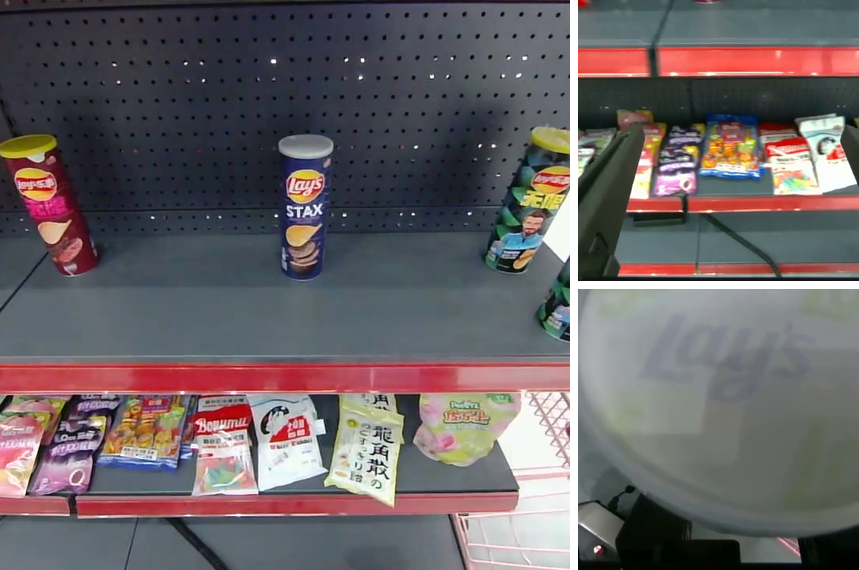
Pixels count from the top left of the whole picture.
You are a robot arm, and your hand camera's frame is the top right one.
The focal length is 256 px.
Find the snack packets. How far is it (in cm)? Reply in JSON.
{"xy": [725, 148], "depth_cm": 72.8}
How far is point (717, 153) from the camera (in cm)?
71.7
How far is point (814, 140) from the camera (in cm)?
73.0
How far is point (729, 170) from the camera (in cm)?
68.0
